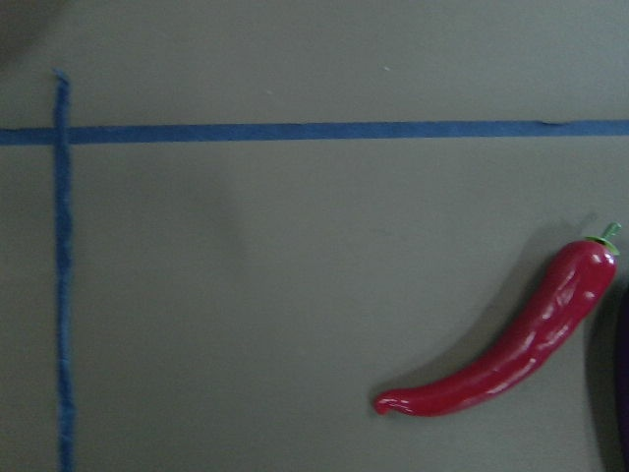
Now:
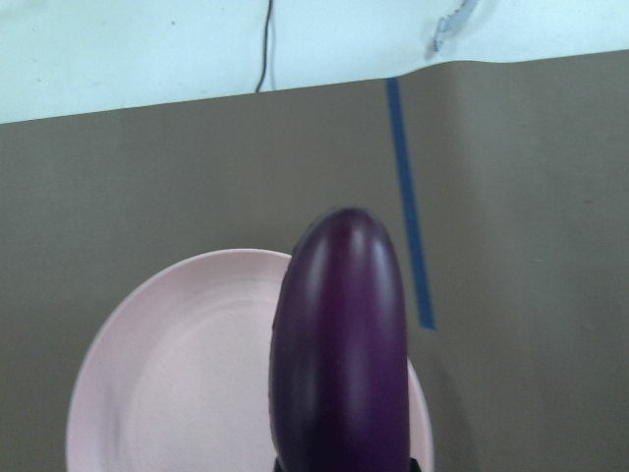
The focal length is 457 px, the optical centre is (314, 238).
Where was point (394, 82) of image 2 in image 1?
out of view
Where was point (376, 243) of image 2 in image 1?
moved
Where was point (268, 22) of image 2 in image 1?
out of view
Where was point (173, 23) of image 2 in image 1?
out of view
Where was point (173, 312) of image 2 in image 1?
out of view
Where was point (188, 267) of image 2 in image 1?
out of view
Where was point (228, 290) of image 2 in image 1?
out of view
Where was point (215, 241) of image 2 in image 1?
out of view
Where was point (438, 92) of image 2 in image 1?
out of view
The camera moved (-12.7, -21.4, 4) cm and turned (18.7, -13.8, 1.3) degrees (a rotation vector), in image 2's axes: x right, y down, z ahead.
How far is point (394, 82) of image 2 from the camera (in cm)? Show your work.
In image 1: out of view, so can't triangulate
Depth by eye ≈ 36.1 cm
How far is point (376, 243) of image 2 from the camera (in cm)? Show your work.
In image 1: it moved, so can't triangulate
Depth by eye ≈ 12.6 cm
